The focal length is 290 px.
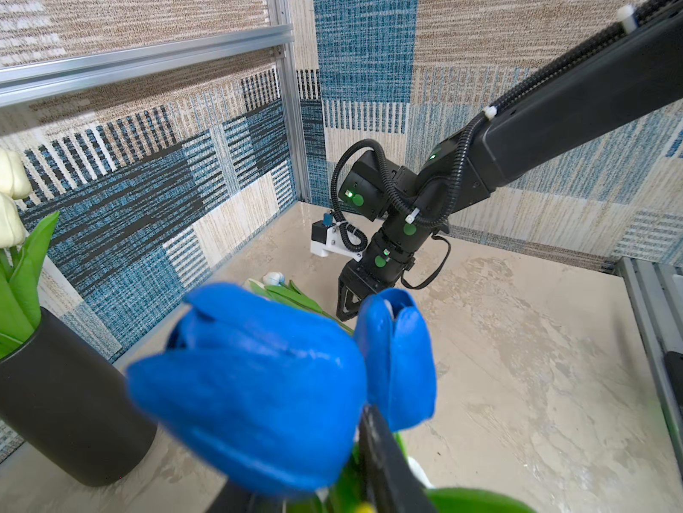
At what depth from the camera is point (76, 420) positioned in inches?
10.87

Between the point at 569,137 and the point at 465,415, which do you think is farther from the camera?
the point at 465,415

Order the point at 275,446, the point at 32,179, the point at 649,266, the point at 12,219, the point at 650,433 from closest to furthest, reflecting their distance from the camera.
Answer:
the point at 275,446 → the point at 12,219 → the point at 32,179 → the point at 650,433 → the point at 649,266

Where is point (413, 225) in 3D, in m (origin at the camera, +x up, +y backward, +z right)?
(0.034, -0.335, 0.080)

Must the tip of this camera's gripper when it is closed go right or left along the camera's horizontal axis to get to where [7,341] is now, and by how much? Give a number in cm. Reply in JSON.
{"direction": "left", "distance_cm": 27.8}

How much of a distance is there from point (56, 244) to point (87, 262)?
4.7 centimetres

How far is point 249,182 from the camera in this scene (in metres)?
0.677

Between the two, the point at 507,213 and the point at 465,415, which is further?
the point at 507,213

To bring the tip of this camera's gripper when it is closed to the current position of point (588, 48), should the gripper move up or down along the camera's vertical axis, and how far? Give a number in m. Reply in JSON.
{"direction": "up", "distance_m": 0.186}

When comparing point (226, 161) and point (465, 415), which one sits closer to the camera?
point (465, 415)

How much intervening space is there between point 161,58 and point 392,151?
1.574 ft

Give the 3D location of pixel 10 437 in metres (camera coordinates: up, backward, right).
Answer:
(-0.240, -0.377, -0.468)

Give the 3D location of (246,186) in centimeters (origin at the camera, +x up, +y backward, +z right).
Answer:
(15.8, -67.0, -23.2)

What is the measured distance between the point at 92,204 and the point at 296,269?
360mm

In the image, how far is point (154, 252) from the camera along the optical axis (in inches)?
19.92

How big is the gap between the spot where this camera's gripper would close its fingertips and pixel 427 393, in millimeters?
37

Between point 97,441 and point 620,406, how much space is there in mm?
625

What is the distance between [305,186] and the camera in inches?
33.35

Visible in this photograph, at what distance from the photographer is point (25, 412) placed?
0.797 feet

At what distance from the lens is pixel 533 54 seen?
0.480 metres

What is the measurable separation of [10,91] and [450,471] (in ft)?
2.022

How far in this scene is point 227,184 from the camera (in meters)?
0.620

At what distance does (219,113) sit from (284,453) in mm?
635

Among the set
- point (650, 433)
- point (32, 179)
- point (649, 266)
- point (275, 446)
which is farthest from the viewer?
point (649, 266)

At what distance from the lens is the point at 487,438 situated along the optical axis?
1.218ft

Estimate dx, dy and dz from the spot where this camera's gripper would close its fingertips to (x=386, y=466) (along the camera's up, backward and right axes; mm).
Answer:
(4, 28, 18)

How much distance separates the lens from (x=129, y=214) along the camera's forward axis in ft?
1.487
